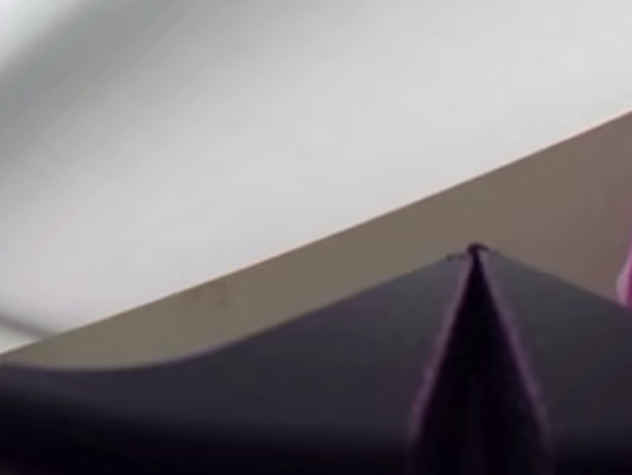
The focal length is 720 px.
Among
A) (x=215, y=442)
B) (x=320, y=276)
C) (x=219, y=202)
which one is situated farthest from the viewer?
(x=219, y=202)

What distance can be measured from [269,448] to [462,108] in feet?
1.295

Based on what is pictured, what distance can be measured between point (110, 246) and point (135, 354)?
0.505 feet

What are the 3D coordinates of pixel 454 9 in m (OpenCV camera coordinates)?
(0.074, -0.123, 0.371)

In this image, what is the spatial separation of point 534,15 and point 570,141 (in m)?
0.088

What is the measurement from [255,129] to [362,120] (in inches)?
2.78

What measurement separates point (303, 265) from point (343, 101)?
107mm

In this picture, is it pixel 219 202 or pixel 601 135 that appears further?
pixel 219 202

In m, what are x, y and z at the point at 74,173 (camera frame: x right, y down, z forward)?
(-0.177, -0.039, 0.507)

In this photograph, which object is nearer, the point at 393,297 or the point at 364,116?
the point at 393,297

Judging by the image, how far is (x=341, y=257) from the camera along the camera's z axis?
388mm

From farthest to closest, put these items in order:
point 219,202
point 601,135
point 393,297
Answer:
point 219,202
point 601,135
point 393,297

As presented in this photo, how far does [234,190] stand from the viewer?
52.7cm

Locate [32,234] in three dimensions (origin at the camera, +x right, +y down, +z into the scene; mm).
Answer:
(-244, 7, 588)

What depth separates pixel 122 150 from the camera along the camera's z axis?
1.583 feet

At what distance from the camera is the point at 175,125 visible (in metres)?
0.460

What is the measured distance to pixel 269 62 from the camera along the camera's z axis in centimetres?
40.9

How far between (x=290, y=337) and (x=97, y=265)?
60.3cm

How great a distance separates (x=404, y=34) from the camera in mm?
389

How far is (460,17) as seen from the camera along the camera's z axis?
0.374 metres

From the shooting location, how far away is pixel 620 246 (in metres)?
0.293

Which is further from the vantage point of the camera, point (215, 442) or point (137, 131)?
point (137, 131)

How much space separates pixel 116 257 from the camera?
0.623 metres
